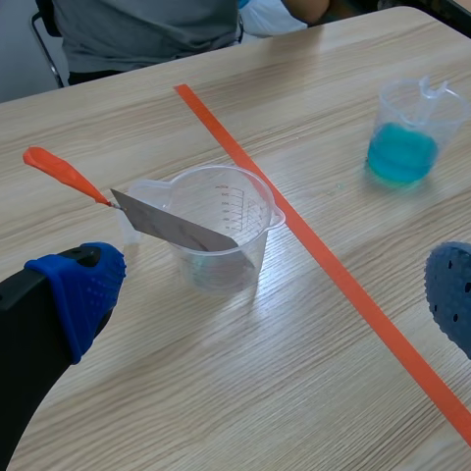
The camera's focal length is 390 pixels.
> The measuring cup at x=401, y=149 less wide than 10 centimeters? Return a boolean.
true
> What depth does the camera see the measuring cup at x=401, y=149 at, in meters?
It's roughly 0.418 meters from the lens.
